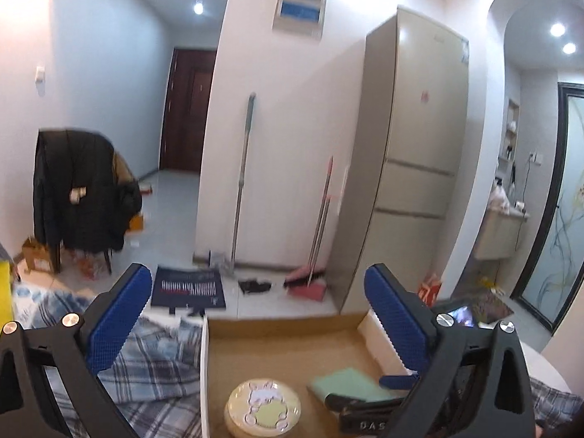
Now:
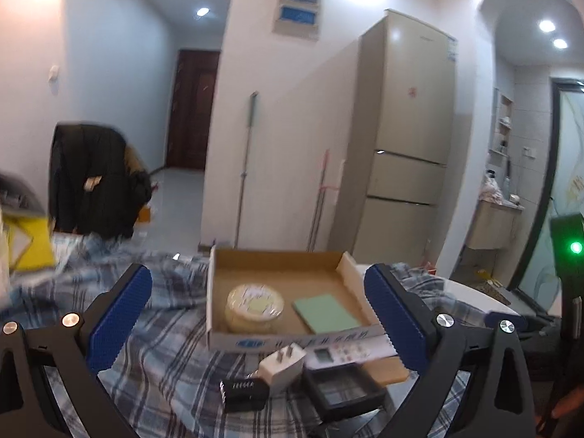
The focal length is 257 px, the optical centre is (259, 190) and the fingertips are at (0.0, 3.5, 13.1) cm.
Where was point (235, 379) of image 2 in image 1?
out of view
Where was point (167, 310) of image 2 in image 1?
[152, 402]
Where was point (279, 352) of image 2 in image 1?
out of view
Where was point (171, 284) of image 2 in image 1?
[155, 370]
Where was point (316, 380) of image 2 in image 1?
out of view
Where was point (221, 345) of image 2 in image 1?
out of view
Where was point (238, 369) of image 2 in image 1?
out of view
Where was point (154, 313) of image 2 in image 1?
[136, 407]
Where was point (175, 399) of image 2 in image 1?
out of view
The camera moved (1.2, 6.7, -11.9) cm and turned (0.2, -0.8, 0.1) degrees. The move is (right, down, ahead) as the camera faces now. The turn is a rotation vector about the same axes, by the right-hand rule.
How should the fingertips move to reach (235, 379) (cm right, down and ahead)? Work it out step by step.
In image 1: out of view, so can't triangulate
Estimated depth ≈ 19.5 cm
Right of the camera ≈ -2.2 cm
Down from the camera ≈ 18.0 cm
From the fingertips = (right, down, depth) - fingertips = (-2.2, 18.0, 19.5) - (0.0, 3.5, 13.1) = (-2.2, 14.5, 6.4) cm
Between the fingers? no
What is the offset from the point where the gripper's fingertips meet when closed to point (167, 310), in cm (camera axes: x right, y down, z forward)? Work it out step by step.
In image 1: (152, 402)
Lens distortion: too large to triangulate
Estimated depth ≈ 30.8 cm
Right of the camera ≈ -12.5 cm
Down from the camera ≈ 16.4 cm
From the fingertips = (right, down, depth) - fingertips = (-12.5, 16.4, 30.8) - (0.0, 3.5, 13.1) = (-12.5, 12.9, 17.7) cm
Between the fingers? no
